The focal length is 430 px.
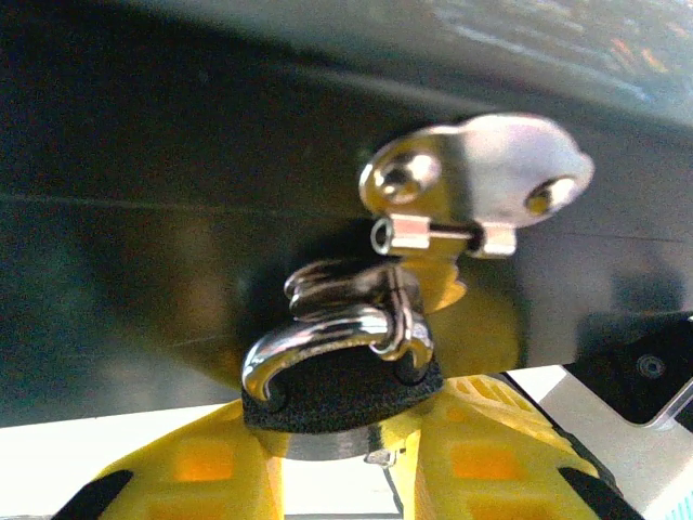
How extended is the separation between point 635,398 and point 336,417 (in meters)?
0.137

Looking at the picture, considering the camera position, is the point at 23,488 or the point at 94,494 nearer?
the point at 94,494

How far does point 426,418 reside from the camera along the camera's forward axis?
7.8 cm

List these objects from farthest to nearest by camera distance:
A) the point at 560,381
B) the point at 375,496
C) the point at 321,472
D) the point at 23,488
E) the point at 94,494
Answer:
the point at 375,496 → the point at 321,472 → the point at 23,488 → the point at 560,381 → the point at 94,494

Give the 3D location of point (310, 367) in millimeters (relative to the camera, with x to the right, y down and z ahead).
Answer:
(-5, 17, 70)

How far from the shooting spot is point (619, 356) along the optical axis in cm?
15.8

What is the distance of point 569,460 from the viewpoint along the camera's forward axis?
6.4 cm

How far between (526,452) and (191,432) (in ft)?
0.184

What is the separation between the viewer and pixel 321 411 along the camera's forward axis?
0.218 ft

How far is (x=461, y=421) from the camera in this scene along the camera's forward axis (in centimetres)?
7.7

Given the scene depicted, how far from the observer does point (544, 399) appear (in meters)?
0.174

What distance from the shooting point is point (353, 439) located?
0.071 m

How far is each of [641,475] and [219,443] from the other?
148 mm

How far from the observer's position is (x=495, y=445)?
7.0 cm

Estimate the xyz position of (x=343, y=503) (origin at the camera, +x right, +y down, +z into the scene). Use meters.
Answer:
(0.003, 0.239, 0.418)

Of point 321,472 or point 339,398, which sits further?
point 321,472

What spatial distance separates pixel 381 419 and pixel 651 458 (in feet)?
0.434

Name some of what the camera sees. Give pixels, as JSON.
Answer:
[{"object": "hasp", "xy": [476, 179]}, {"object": "black box", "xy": [162, 217]}]
